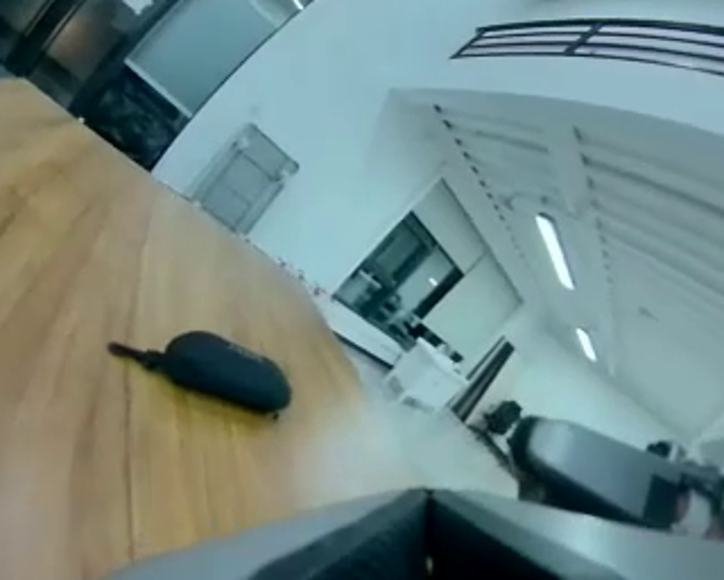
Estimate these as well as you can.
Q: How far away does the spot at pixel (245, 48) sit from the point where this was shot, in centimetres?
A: 297.9 centimetres
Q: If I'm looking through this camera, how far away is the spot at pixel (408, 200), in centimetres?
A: 397.5 centimetres
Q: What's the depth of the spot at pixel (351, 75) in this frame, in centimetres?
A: 311.3 centimetres
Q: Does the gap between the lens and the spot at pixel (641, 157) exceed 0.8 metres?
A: yes
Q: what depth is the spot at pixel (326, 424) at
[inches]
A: 19.6 inches
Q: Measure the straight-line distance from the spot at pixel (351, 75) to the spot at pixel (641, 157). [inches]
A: 104.4 inches
